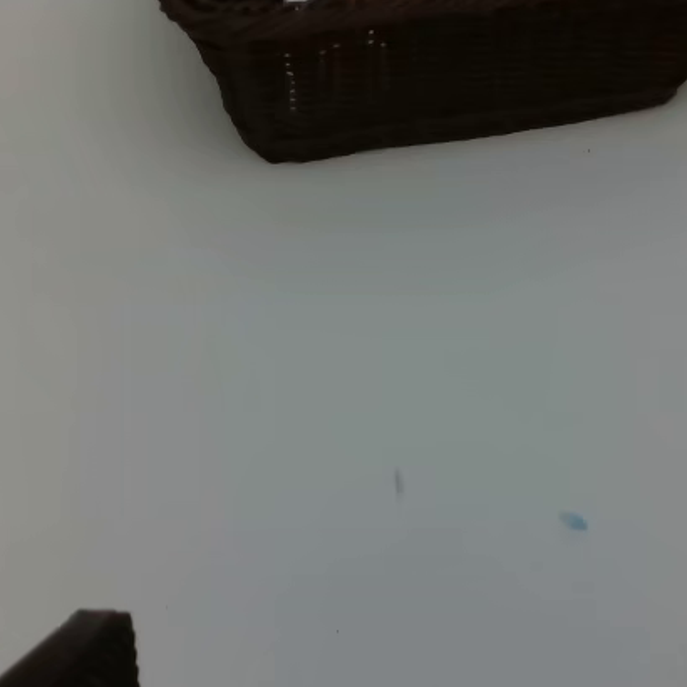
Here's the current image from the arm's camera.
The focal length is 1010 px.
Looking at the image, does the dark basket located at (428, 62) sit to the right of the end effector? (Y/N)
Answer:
Y
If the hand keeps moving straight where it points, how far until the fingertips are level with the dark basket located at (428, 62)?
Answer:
407 millimeters
